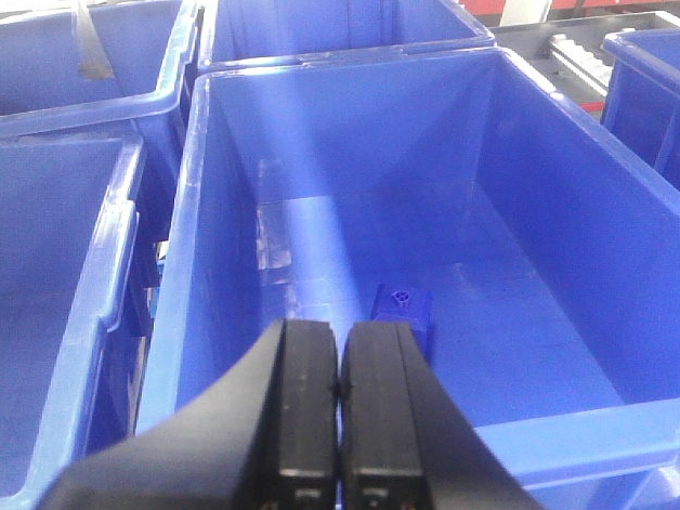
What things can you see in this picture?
I can see several blue bins, a small blue object inside the middle one, and the black fingers of a gripper.
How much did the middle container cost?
Can't tell from the photo.
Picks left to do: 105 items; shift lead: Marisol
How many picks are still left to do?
There are 105 items left to pick.
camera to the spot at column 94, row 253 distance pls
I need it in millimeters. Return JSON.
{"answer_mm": 349}
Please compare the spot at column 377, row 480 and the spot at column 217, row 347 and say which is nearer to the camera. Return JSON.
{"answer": "spot at column 377, row 480"}
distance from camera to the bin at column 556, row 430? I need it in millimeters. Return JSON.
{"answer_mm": 241}
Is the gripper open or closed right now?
The gripper looks closed or very nearly closed, with its fingers side by side.
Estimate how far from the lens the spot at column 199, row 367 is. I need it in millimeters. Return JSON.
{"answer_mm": 313}
